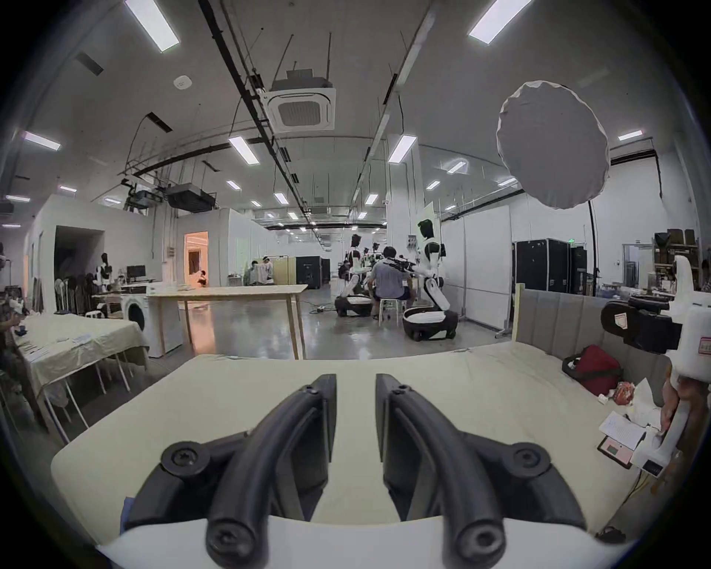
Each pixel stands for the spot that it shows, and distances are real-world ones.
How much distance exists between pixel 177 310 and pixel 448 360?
9.812 feet

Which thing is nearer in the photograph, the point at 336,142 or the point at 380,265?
the point at 380,265

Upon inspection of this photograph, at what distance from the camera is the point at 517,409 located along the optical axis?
0.495 m

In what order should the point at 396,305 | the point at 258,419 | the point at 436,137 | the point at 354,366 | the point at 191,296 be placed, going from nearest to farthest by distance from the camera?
the point at 258,419 < the point at 354,366 < the point at 191,296 < the point at 396,305 < the point at 436,137

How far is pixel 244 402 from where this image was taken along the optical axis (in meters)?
0.635

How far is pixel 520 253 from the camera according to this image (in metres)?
3.534

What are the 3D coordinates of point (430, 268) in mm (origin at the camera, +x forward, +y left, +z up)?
(2450, -906, 200)

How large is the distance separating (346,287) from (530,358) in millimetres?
3316

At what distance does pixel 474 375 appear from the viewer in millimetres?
790

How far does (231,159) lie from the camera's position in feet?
19.265

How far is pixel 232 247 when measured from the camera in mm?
6253

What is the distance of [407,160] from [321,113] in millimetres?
4080

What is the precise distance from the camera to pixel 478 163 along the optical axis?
251.29 inches

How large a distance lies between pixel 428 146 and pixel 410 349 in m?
6.845

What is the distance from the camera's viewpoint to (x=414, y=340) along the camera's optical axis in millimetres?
2553

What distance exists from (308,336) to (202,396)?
2.272 m

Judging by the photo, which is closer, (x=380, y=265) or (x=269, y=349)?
(x=269, y=349)

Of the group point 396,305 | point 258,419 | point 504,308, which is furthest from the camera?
point 396,305

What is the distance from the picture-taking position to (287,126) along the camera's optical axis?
2625 millimetres

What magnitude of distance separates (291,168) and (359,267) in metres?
6.264

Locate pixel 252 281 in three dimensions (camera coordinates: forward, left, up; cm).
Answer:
(580.4, 307.5, 11.6)

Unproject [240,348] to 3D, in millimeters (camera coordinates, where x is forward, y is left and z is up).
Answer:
(2372, 1477, -817)
